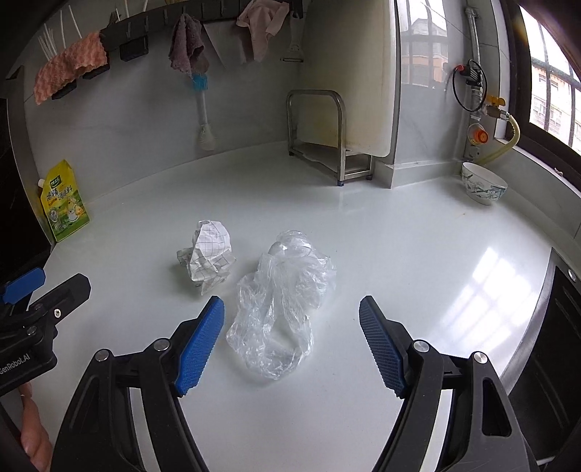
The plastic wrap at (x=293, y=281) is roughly 6.8 cm across.
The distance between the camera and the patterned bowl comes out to 30.4 cm.
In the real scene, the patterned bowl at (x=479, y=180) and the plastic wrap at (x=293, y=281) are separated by 41.5 cm, point to point.
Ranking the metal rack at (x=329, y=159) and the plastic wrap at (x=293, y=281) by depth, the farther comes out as the metal rack.
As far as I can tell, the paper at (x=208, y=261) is 19.9 cm from the camera.
